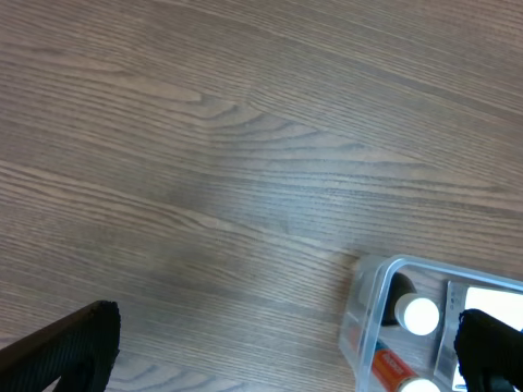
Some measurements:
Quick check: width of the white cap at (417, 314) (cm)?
~3.4 centimetres
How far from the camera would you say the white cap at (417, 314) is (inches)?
~11.0 inches
